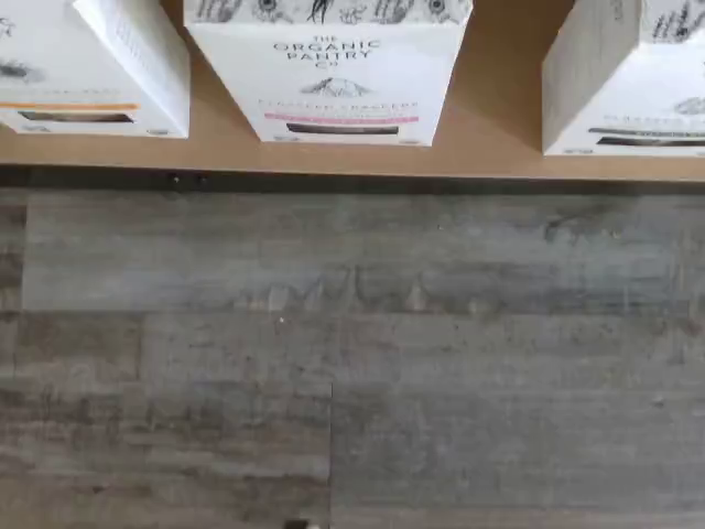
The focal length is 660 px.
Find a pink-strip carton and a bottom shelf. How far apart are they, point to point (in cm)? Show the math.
Pink-strip carton: pixel (342, 76), depth ≈ 33.2 cm
Bottom shelf: pixel (495, 110), depth ≈ 46.2 cm
Difference across the image ≈ 10.3 cm
Depth difference = 46.2 - 33.2 = 13.0 cm
Total distance = √(difference across the image² + depth difference²) = √(10.3² + 13.0²) = 16.6 cm
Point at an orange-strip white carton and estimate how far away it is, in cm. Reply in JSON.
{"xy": [88, 67], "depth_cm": 34.9}
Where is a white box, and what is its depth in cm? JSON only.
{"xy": [643, 83], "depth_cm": 31.8}
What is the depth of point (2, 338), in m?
0.525
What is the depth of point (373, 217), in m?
0.527
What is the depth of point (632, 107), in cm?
35.2
